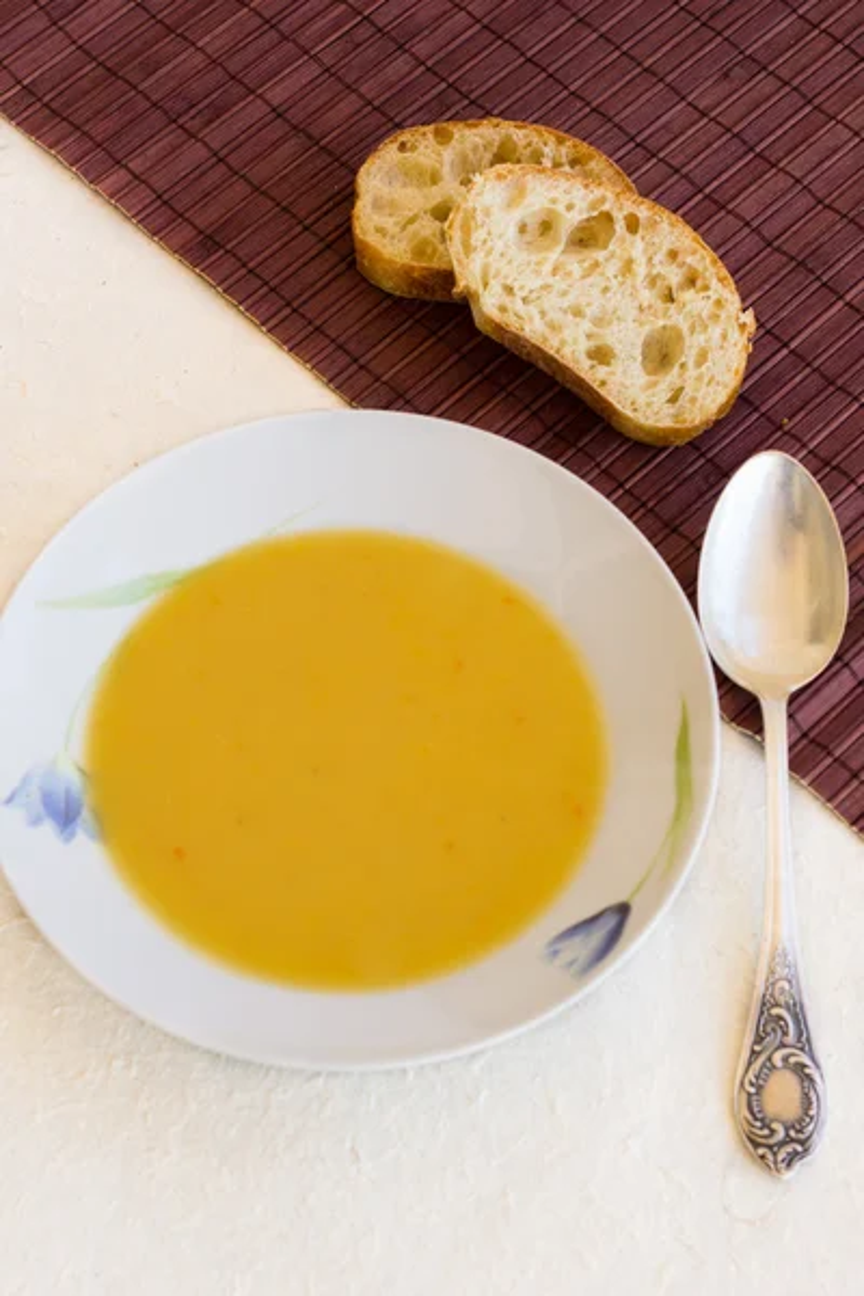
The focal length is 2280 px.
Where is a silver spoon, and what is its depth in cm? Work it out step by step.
Location: (776, 659)
Opposite edges: (770, 452), (783, 1171)
Size in pixels = sqrt((783 - 770)^2 + (1171 - 452)^2) = 719 px
Actual size: about 20.5 cm
Depth = focal length * actual size / size in pixels = 2280 * 20.5 / 719 = 65.0 cm
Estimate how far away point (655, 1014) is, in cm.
59.8
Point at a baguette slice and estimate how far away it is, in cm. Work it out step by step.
Location: (603, 297)
Opposite edges: (467, 193), (735, 396)
Size in pixels = sqrt((735 - 467)^2 + (396 - 193)^2) = 336 px
Actual size: about 10.3 cm
Depth = focal length * actual size / size in pixels = 2280 * 10.3 / 336 = 69.9 cm
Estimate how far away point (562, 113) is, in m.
0.76
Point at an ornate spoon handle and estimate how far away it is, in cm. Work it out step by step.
Location: (778, 999)
Opposite edges: (774, 705), (783, 1176)
Size in pixels = sqrt((783 - 774)^2 + (1176 - 705)^2) = 471 px
Actual size: about 12.1 cm
Depth = focal length * actual size / size in pixels = 2280 * 12.1 / 471 = 58.6 cm
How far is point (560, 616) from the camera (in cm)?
64.2
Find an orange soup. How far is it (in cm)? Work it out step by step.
Location: (346, 761)
Opposite edges: (87, 757), (605, 761)
Size in pixels = sqrt((605 - 87)^2 + (761 - 757)^2) = 518 px
Actual size: about 14.0 cm
Depth = focal length * actual size / size in pixels = 2280 * 14.0 / 518 = 61.6 cm
